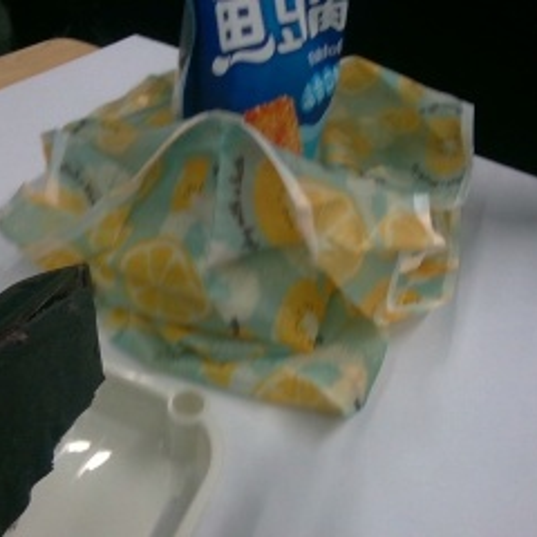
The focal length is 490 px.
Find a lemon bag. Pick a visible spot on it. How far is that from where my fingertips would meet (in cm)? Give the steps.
Where the fingertips would meet: at (332, 301), depth: about 11.4 cm
Lemon bag: at (262, 251), depth: about 21.3 cm
Forward = object depth - fingertip depth = 21.3 - 11.4 = 9.9 cm
Right of the fingertips: about -2.2 cm
Down from the fingertips: about -1.5 cm
Distance = sqrt(forward^2 + right^2 + down^2) = sqrt(9.9^2 + (-2.2)^2 + (-1.5)^2) = 10.3 cm
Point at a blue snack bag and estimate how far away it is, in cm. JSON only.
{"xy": [262, 45], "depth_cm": 22.8}
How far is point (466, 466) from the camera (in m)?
0.23
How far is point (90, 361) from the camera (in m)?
0.09
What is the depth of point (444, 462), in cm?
23.3
